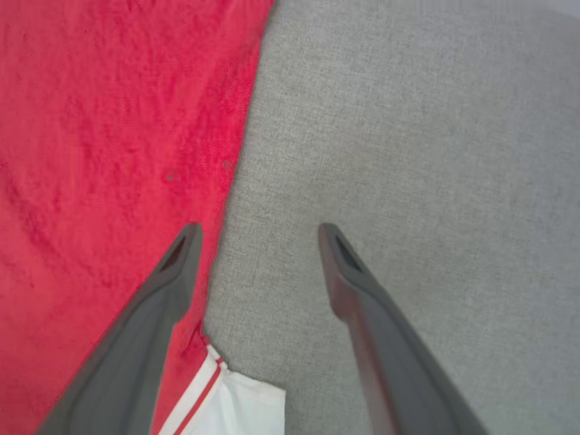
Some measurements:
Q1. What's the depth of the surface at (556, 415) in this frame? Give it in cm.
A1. 23.0 cm

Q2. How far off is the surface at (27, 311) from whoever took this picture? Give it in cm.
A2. 18.8 cm

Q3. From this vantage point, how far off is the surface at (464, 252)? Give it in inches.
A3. 8.5 in

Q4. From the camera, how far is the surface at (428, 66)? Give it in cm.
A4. 22.1 cm

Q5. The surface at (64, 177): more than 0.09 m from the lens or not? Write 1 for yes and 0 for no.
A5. 1

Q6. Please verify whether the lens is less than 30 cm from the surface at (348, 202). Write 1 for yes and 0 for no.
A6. 1

